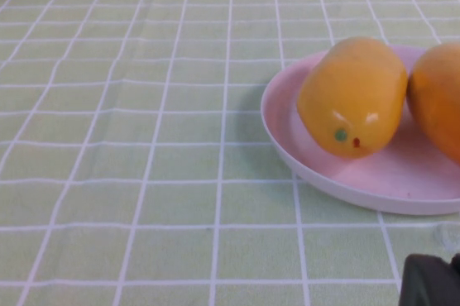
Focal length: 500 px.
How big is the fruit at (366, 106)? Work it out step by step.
True size ≈ 6.6 cm
Edges: (317, 64), (395, 131)
Size in pixels = √((395 - 317)² + (131 - 64)²) = 103 px
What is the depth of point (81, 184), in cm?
32.4
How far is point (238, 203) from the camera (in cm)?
30.9
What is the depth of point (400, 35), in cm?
47.6
